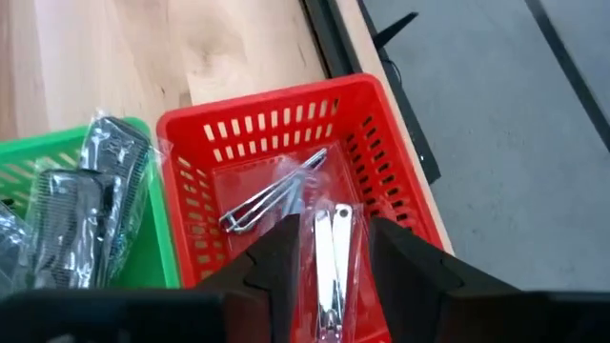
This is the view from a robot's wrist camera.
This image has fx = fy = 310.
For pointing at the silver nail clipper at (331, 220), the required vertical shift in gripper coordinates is down.
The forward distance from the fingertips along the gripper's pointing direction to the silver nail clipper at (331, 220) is 7.3 centimetres.
